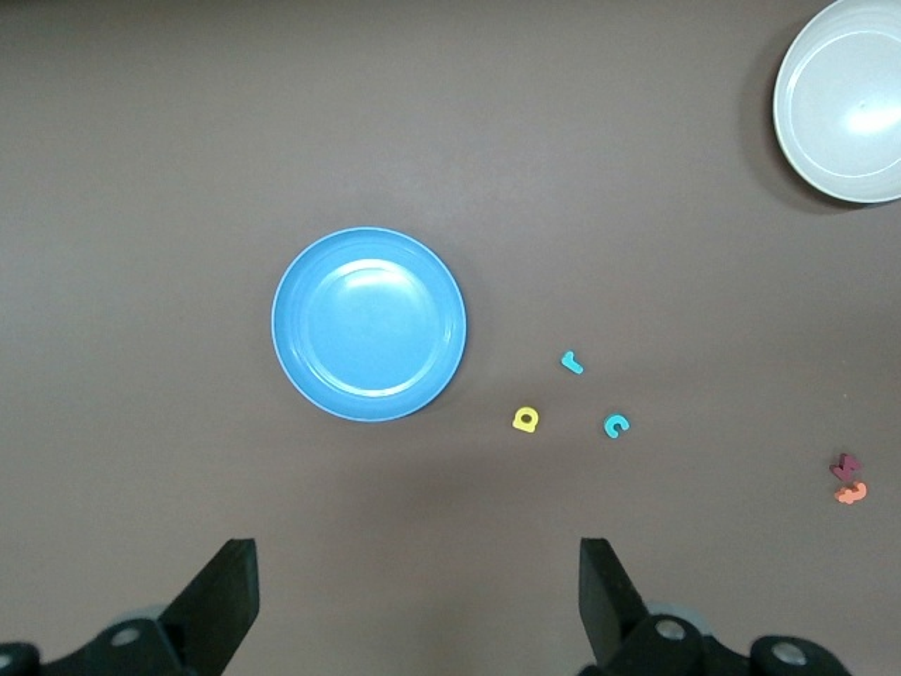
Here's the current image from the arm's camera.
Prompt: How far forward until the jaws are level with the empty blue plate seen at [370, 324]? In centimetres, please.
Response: about 41.3 centimetres

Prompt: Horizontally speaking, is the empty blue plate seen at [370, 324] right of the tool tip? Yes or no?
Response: no

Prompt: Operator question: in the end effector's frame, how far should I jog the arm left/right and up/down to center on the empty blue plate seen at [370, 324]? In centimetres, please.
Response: left by 7.8 centimetres, up by 4.7 centimetres

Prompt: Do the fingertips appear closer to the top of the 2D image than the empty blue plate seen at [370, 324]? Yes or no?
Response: no

